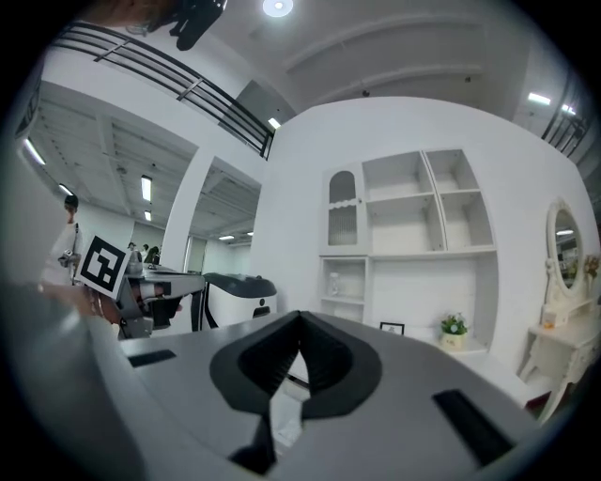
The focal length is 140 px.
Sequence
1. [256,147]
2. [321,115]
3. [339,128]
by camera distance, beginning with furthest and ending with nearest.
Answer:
1. [256,147]
2. [321,115]
3. [339,128]

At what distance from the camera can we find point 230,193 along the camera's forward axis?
2.56 meters

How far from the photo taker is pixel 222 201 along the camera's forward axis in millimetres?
2868

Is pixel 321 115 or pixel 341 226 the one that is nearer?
pixel 341 226

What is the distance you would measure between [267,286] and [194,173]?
137.0cm

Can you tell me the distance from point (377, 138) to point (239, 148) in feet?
5.54

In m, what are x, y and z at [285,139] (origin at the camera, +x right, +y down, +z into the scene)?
(-0.278, -1.621, 1.948)

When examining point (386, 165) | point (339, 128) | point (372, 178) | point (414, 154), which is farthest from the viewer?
point (339, 128)

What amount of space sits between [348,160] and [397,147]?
17.59 inches

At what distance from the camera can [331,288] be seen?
81.8 centimetres

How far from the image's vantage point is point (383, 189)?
960 mm

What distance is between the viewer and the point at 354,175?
2.784ft

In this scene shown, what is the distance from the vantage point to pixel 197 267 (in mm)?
5809

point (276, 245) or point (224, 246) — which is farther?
point (224, 246)

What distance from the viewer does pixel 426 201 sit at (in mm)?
644

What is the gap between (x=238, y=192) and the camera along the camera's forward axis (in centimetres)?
254.0

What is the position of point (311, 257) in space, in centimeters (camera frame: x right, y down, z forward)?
(7.4, 13.7, 118.4)

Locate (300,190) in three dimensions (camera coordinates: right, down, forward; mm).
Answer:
(-27, -546, 1447)

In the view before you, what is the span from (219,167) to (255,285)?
1.62m

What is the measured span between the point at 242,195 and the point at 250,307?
2.45 meters

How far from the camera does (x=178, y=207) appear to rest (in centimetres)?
107.3

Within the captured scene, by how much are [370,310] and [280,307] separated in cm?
83.6
